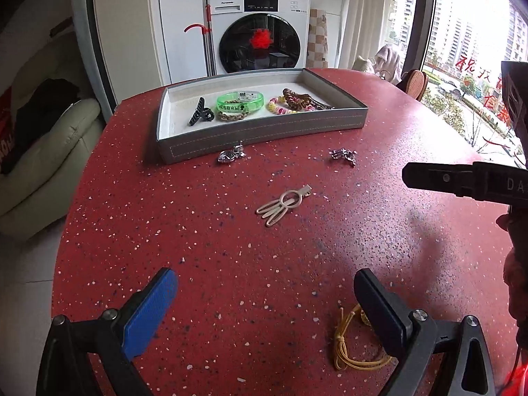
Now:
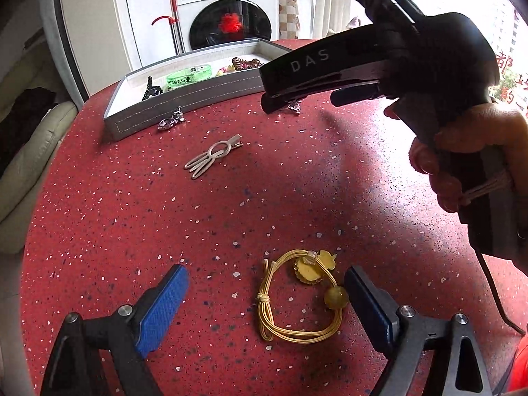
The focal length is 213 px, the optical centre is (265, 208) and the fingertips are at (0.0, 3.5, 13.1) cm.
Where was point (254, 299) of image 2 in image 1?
[330, 339]
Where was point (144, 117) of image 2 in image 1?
[202, 145]
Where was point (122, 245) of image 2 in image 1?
[196, 287]
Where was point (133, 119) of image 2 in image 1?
[190, 145]
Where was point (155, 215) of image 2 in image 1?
[232, 260]
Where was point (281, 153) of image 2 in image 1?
[345, 208]
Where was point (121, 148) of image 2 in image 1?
[175, 174]
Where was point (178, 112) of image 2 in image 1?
[239, 146]
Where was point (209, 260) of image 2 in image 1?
[292, 307]
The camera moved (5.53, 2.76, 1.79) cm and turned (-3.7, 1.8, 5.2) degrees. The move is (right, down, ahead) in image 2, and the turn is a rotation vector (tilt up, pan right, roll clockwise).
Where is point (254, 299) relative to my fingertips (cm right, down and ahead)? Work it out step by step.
Same point in image 1: (330, 339)
Lens distortion: too large to triangulate
Estimated depth ~ 11.3 cm
Right of the camera ~ -0.6 cm
Down from the camera ~ 5.2 cm
Offset = (right, down, depth) - fingertips = (-0.6, 5.2, 11.3) - (0.0, 3.5, 13.1) = (-0.6, 1.7, -1.8) cm
Would closing now pinch that exact spot? maybe
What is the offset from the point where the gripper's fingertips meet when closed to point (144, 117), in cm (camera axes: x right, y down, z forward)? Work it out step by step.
Same point in image 1: (202, 145)
Lens distortion: too large to triangulate
Estimated depth ~ 20.5 cm
Right of the camera ~ -14.3 cm
Down from the camera ~ -10.7 cm
Offset = (right, down, depth) - fingertips = (-14.3, -10.7, 20.5) - (0.0, 3.5, 13.1) = (-14.3, -14.2, 7.4) cm
Would closing now pinch that exact spot? no
